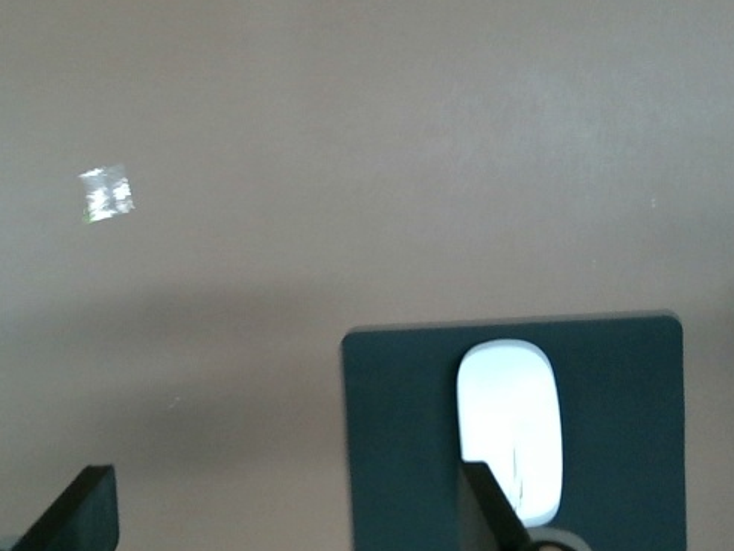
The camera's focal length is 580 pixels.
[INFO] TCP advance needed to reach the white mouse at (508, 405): 178 millimetres
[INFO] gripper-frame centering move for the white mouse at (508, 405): Right by 119 millimetres, down by 44 millimetres
